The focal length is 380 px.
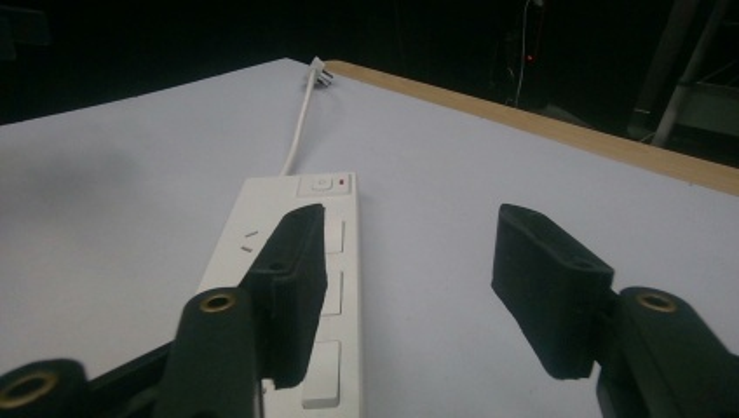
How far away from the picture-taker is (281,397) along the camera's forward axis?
5.97 inches

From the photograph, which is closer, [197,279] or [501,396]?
[501,396]

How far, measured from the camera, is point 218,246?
0.752 ft

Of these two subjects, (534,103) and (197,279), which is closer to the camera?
(197,279)

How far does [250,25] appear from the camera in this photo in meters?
0.801

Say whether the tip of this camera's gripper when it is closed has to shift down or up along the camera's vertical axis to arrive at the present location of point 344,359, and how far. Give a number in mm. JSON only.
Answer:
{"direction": "down", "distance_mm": 59}

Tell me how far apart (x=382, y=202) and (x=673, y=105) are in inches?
62.58

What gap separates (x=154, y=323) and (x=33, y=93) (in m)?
0.530

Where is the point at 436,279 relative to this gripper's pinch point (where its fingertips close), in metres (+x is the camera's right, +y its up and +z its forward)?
(0.033, -0.037, 0.121)

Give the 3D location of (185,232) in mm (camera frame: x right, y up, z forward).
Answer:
(-135, -18, 278)

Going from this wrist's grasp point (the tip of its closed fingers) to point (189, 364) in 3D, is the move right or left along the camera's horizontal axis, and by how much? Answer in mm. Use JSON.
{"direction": "left", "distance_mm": 34}

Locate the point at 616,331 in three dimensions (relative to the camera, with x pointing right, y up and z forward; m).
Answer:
(0.044, -0.022, 0.066)

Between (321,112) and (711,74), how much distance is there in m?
1.784

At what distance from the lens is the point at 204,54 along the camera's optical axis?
0.724 meters

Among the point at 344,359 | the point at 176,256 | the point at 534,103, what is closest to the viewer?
the point at 344,359

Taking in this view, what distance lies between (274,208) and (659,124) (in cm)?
169.8

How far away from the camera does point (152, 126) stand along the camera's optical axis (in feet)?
1.454

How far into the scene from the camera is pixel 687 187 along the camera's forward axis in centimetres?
30.7

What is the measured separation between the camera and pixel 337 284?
20.0cm

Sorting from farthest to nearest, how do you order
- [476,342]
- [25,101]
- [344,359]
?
[25,101], [476,342], [344,359]

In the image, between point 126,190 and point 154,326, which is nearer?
point 154,326

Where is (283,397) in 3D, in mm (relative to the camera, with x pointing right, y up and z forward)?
(-34, -76, 152)

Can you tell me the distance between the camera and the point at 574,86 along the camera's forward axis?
1.777 metres

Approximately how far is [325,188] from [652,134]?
183.8 centimetres

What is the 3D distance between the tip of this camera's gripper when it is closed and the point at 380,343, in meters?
0.107

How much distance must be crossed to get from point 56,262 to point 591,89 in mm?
1980

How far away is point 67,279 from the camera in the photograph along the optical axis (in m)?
0.242
